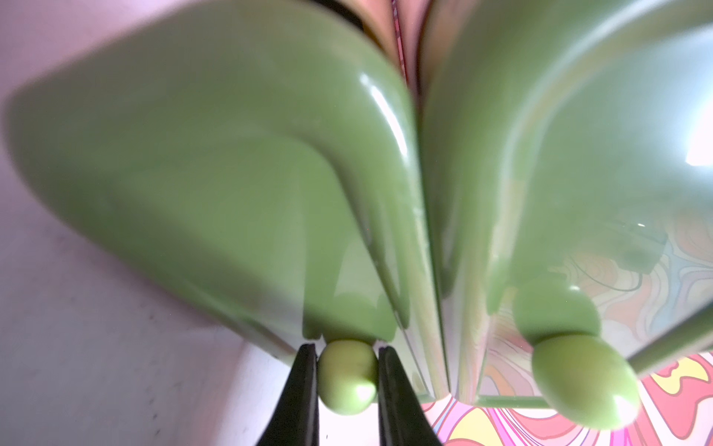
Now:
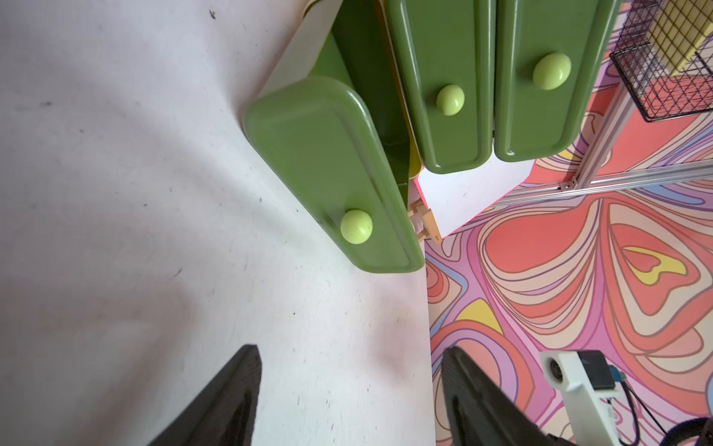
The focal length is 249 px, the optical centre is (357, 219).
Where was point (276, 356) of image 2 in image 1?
out of view
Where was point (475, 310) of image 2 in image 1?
[472, 424]
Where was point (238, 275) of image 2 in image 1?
out of view
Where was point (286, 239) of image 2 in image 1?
out of view
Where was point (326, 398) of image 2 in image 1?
out of view
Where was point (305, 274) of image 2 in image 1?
out of view
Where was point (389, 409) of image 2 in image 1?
out of view
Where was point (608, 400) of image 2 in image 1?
out of view
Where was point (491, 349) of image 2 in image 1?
out of view
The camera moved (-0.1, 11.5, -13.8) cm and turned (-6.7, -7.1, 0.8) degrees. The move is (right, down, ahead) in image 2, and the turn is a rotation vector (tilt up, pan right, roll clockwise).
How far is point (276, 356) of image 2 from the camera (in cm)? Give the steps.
Same point in image 1: out of view, so can't triangulate
Depth by eye ≈ 14.6 cm
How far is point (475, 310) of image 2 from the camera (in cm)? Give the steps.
Same point in image 1: (472, 424)
Lens distortion: small, but non-square pixels can throw off triangulation
Depth by eye ≈ 69.6 cm
